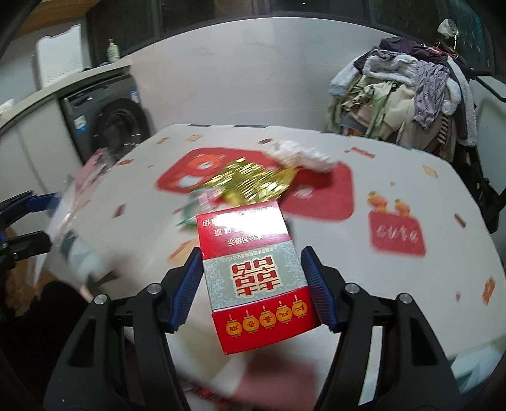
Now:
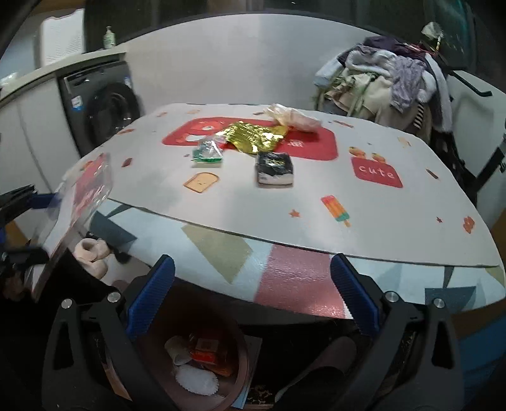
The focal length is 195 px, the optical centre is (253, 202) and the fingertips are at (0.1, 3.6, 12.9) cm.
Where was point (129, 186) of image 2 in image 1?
[114, 251]
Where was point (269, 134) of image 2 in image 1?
[271, 185]
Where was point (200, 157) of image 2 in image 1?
[188, 219]
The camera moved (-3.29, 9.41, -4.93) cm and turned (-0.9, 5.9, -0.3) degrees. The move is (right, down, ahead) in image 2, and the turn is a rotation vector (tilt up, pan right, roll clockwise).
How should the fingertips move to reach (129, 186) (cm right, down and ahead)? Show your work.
In image 1: (114, 251)
Lens distortion: too large to triangulate
Depth ≈ 27.5 cm
Right of the camera ≈ -20.5 cm
Down from the camera ≈ -2.7 cm
From the fingertips = (right, down, depth) - fingertips = (-20.5, -2.7, 27.5) - (0.1, 3.6, 12.9) = (-20.6, -6.3, 14.6) cm
Between the fingers? no
